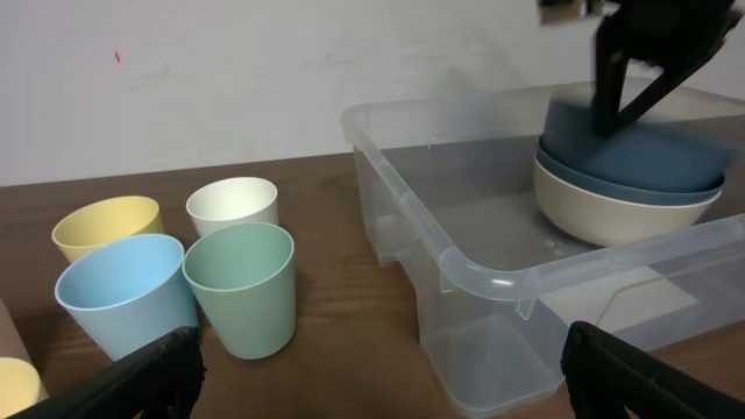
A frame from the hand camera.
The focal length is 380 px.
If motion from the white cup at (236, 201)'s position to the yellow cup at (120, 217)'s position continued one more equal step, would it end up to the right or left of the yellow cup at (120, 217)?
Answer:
left
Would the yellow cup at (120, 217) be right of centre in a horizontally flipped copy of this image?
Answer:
yes
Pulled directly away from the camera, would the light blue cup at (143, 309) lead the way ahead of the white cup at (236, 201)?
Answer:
no
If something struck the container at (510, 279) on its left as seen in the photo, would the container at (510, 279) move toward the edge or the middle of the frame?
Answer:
the edge
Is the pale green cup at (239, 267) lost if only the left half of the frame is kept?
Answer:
no
